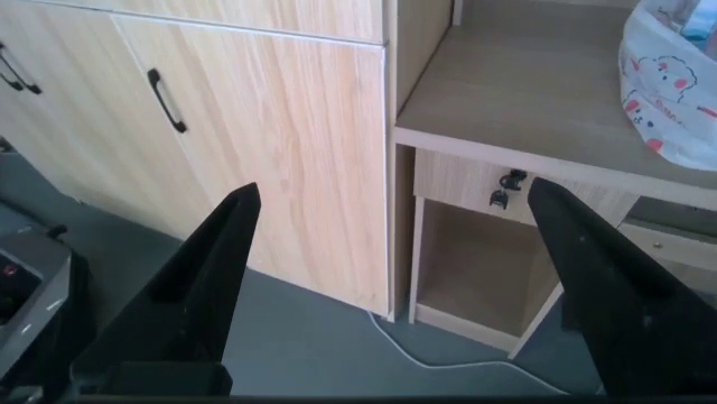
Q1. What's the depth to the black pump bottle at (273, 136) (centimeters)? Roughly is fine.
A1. I can't answer that: there isn't a black pump bottle in the photo.

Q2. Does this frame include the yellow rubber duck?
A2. No.

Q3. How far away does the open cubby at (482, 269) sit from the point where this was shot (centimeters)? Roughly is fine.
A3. In camera coordinates, the open cubby at (482, 269) has a depth of 99 cm.

